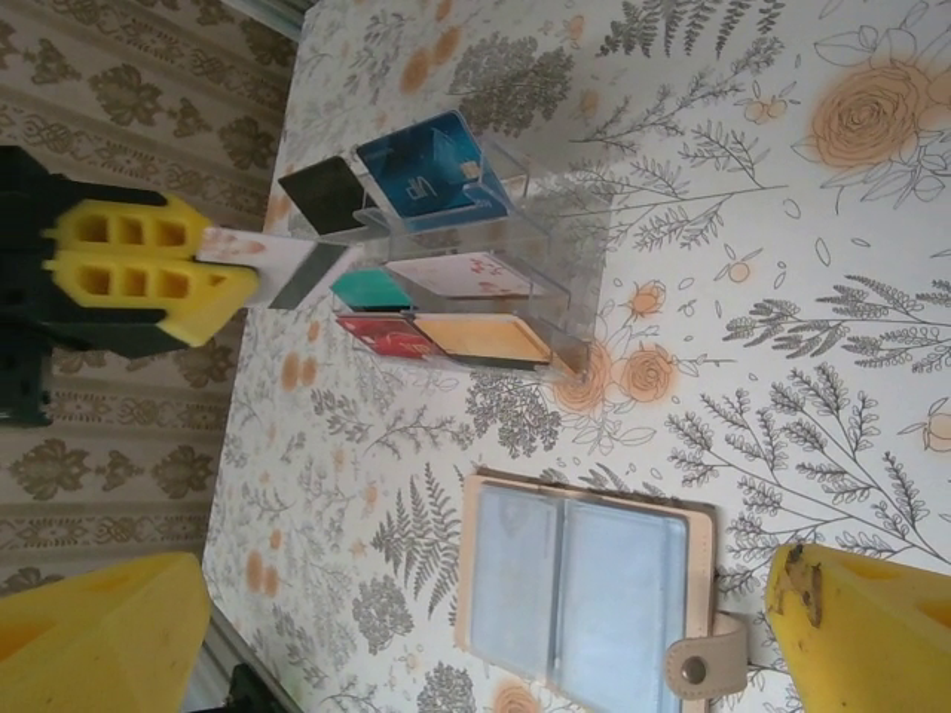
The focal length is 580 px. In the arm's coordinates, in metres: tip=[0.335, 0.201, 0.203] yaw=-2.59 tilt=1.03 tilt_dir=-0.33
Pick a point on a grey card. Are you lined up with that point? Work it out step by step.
Grey card: pixel (305, 268)
Where the gripper would land if it went straight down: (845, 541)
Error right in the picture ≈ -0.127 m
Error up in the picture ≈ 0.107 m
Picture right, in the arm's axes = (cos(yaw), sin(yaw)) = (cos(-2.59), sin(-2.59)) = (-0.852, -0.524)
Picture up, in the arm's axes = (-sin(yaw), cos(yaw)) = (0.524, -0.852)
Move = error right * picture right + error up * picture up = -0.127 * (-0.852, -0.524) + 0.107 * (0.524, -0.852) = (0.164, -0.025) m
Goal = tip + move = (0.335, 0.201) + (0.164, -0.025) = (0.499, 0.176) m
Distance to move = sqrt(0.164^2 + (-0.025)^2) = 0.166 m
Lined up (within 0.02 m)? 0.166 >= 0.02, so no
